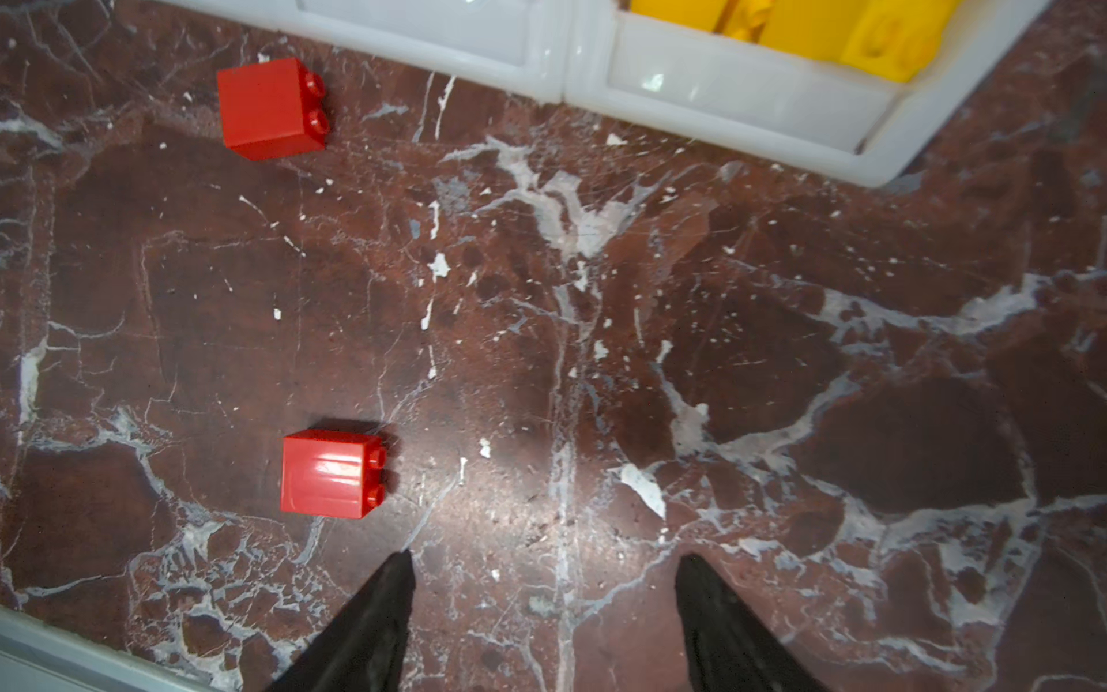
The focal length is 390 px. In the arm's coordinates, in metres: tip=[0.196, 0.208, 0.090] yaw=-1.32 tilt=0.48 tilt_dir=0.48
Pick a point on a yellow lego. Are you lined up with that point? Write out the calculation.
Yellow lego: pixel (882, 37)
Where the gripper would land: (557, 464)
Offset right in the picture ≈ 0.097 m
Offset up in the picture ≈ 0.133 m
Picture right, in the arm's axes = (cos(yaw), sin(yaw)) = (cos(-1.32), sin(-1.32)) = (0.248, -0.969)
Picture up, in the arm's axes = (-sin(yaw), cos(yaw)) = (0.969, 0.248)
Move = offset right × picture right + offset up × picture up = 0.097 × (0.248, -0.969) + 0.133 × (0.969, 0.248) = (0.153, -0.061) m
New position = tip + move = (0.196, 0.208) + (0.153, -0.061) = (0.349, 0.147) m
Distance to move = √(0.153² + (-0.061)²) = 0.165 m
Lined up (within 0.02 m)? 0.165 ≥ 0.02, so no
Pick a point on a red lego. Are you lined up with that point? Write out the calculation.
Red lego: pixel (271, 94)
Where the gripper would land: (557, 464)
Offset right in the picture ≈ -0.124 m
Offset up in the picture ≈ 0.154 m
Picture right, in the arm's axes = (cos(yaw), sin(yaw)) = (cos(-1.32), sin(-1.32)) = (0.248, -0.969)
Picture up, in the arm's axes = (-sin(yaw), cos(yaw)) = (0.969, 0.248)
Move = offset right × picture right + offset up × picture up = -0.124 × (0.248, -0.969) + 0.154 × (0.969, 0.248) = (0.118, 0.158) m
New position = tip + move = (0.196, 0.208) + (0.118, 0.158) = (0.314, 0.366) m
Distance to move = √(0.118² + 0.158²) = 0.197 m
Lined up (within 0.02 m)? 0.197 ≥ 0.02, so no
